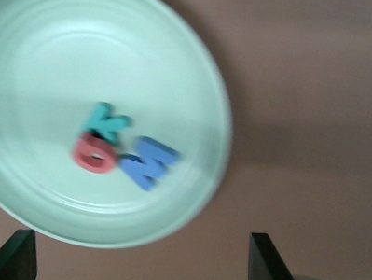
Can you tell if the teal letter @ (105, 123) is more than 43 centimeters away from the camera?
Nope.

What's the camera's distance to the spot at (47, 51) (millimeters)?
243 millimeters.

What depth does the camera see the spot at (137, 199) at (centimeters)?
28.2 centimeters.

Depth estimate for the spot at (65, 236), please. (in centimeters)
28.2 centimeters.

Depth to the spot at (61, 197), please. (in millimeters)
290 millimeters.

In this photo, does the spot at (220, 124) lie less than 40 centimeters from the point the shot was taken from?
Yep.

